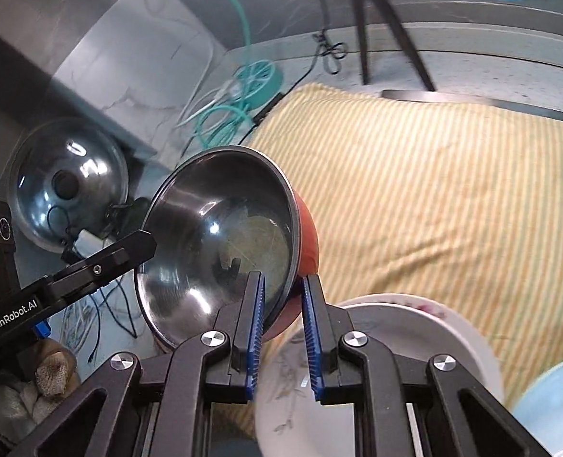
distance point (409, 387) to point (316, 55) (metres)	0.55
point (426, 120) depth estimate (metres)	0.29
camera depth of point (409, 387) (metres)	0.07
